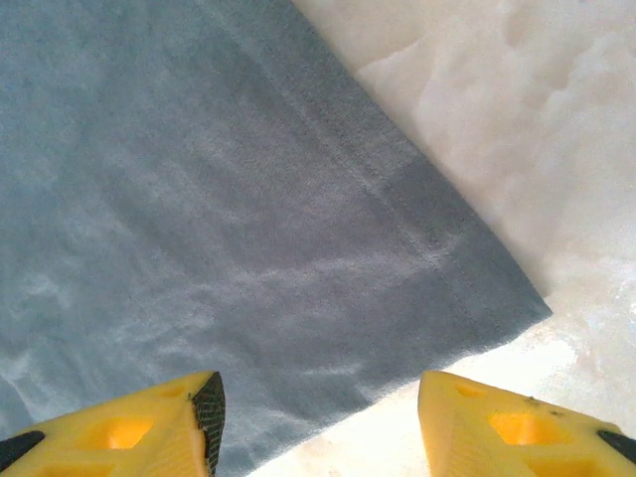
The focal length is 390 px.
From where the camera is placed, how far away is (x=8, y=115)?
19.5cm

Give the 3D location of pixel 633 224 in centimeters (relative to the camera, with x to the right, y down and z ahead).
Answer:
(8.9, -0.5, 10.9)

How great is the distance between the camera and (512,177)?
118 millimetres

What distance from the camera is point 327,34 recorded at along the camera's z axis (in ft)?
0.42

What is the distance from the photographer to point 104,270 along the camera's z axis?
0.20 metres

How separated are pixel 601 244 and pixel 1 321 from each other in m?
0.31

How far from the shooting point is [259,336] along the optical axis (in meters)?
0.17

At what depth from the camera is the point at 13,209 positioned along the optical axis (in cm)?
21.2

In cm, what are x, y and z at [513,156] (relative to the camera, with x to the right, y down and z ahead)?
(5.9, -2.6, 11.7)

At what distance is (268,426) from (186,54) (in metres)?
0.16

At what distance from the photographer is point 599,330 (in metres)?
0.12

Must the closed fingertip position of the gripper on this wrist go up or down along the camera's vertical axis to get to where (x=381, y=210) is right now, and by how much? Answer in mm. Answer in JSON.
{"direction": "up", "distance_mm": 47}

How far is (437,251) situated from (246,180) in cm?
7.6

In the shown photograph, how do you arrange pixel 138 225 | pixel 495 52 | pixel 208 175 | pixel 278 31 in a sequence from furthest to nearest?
pixel 138 225 → pixel 208 175 → pixel 278 31 → pixel 495 52

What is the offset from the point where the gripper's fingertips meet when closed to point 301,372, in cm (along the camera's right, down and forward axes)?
(-0.8, 1.9, 7.1)

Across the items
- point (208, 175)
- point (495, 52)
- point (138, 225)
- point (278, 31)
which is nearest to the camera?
point (495, 52)

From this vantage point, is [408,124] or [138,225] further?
[138,225]

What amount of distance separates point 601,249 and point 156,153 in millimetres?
166

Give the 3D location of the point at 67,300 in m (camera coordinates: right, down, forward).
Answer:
(-0.138, 0.032, 0.213)

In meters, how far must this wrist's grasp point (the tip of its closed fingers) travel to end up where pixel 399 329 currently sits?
0.06

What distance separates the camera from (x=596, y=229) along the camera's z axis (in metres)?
0.11

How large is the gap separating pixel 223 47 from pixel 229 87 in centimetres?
1.4

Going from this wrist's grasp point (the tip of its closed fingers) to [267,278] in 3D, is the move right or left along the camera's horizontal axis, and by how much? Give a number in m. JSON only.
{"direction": "left", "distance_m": 0.021}

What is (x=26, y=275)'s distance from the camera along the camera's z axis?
0.729 feet

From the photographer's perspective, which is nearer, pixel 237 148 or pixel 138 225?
pixel 237 148

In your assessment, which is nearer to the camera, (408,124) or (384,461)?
(408,124)

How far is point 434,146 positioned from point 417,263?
0.04 metres
